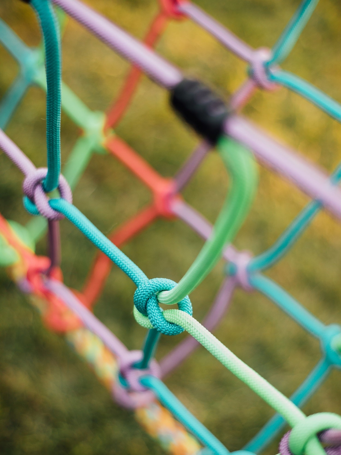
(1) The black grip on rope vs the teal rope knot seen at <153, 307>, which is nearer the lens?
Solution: black grip on rope
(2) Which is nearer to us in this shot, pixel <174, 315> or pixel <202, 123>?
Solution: pixel <202, 123>
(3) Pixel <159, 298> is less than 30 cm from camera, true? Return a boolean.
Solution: False
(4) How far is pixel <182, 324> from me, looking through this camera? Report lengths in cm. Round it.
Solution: 38
